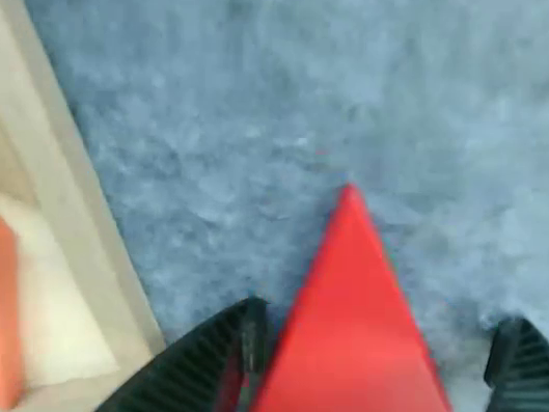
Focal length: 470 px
The camera is separated from the tray at column 71, row 179 by 0.092 metres.
The photo places the spot at column 409, row 32 at a depth of 0.086 metres.
The straight-line distance between the tray at column 71, row 179 and the red triangle at column 350, row 355 is 0.069 metres.
The z-distance from the camera to the red triangle at column 350, row 355 is 0.104 metres.
